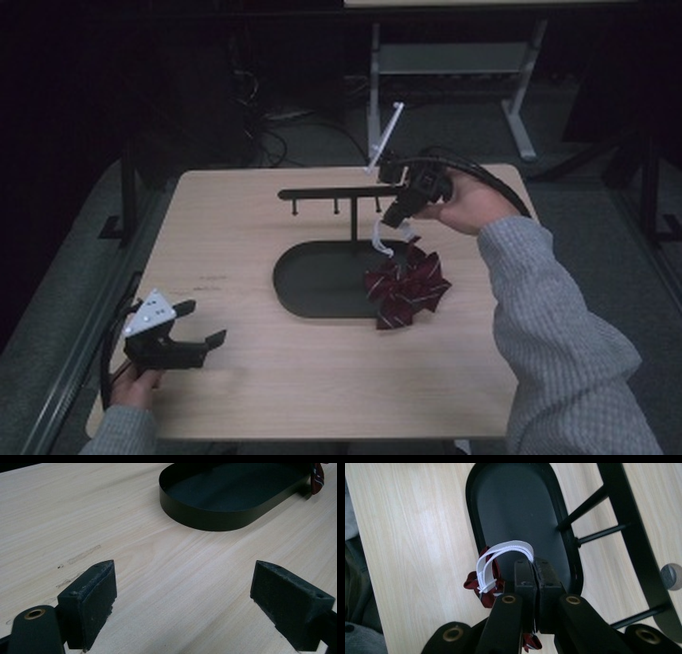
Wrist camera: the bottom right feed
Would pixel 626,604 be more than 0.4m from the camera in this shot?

No.

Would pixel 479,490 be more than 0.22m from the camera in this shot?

Yes.

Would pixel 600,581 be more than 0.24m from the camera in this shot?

Yes.

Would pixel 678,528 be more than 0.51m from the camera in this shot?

No.

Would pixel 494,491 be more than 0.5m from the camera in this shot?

No.

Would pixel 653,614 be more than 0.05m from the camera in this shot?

Yes.

